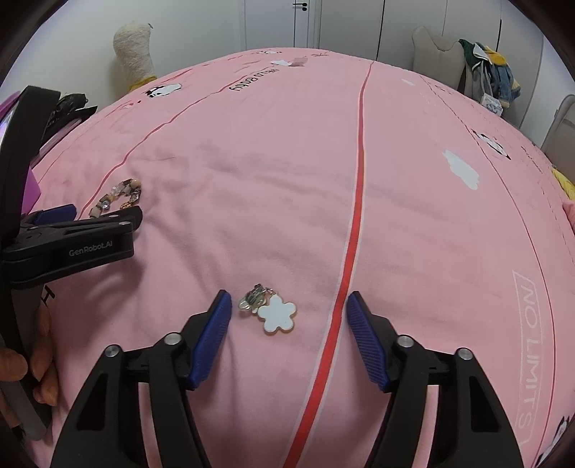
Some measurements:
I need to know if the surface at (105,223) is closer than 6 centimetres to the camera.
no

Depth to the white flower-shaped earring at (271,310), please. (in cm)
Depth: 10.7 centimetres.

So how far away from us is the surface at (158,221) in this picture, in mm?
138 millimetres or so.

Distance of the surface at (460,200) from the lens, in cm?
About 16.6 centimetres.

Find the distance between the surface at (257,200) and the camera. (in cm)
15.0 centimetres from the camera.

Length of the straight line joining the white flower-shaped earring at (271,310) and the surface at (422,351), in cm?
About 7.3 centimetres, straight-line.

